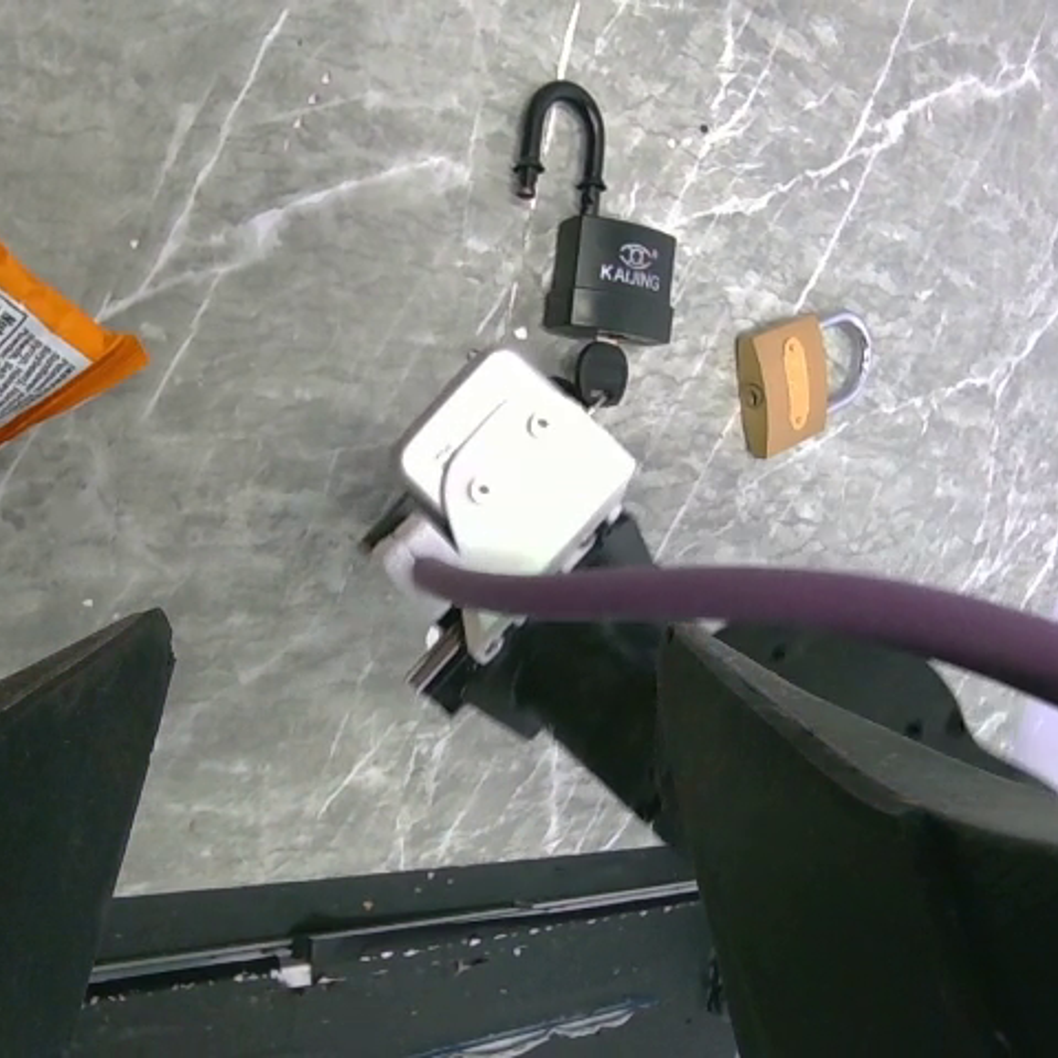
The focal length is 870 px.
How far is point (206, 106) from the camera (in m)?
0.295
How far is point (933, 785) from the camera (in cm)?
7.9
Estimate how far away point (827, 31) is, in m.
0.441
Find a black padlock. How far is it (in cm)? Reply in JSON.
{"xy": [613, 270], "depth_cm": 36.8}
